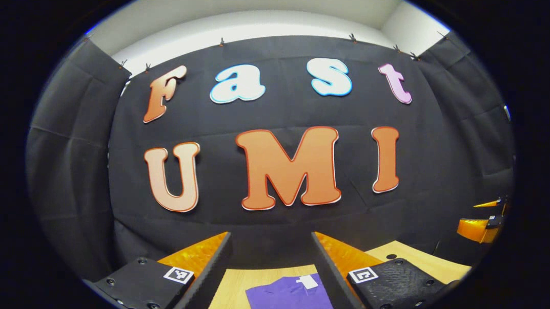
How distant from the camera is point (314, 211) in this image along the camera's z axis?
22.98 inches

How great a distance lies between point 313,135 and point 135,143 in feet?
2.769

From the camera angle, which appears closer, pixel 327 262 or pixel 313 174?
pixel 327 262

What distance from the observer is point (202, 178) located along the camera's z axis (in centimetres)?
58.9

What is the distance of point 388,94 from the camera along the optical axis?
0.616m

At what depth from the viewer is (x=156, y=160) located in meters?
0.598

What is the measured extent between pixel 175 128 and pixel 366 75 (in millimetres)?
932

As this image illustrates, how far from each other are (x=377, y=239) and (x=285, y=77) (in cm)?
93.6

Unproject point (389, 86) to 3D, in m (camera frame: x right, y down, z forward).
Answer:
(0.589, -0.413, 0.623)

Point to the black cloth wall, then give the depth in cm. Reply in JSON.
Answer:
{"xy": [270, 222], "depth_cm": 58.3}

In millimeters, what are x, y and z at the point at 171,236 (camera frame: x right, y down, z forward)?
(-490, 430, 568)

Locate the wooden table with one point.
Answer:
[229,304]

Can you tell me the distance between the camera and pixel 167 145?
1.988ft

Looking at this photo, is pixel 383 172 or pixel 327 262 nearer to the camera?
pixel 327 262

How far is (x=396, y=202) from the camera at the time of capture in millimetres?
577

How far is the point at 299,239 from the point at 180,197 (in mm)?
542

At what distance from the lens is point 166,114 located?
2.034 feet

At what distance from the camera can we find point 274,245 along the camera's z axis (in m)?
0.585

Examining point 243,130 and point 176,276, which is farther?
point 243,130
